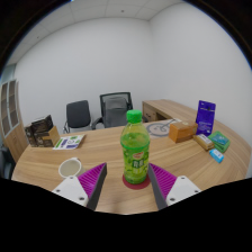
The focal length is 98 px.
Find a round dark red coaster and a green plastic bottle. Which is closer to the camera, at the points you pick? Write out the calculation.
Round dark red coaster: pixel (136, 186), depth ≈ 23.9 cm
Green plastic bottle: pixel (135, 147), depth ≈ 18.0 cm
Compare the depths: 18.0 < 23.9
Answer: green plastic bottle
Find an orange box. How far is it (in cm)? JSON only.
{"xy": [182, 132], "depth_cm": 39.6}
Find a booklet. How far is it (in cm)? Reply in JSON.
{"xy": [69, 142], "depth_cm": 47.4}
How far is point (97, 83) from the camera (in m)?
1.459
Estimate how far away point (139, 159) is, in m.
0.195
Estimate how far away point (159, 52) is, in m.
1.281
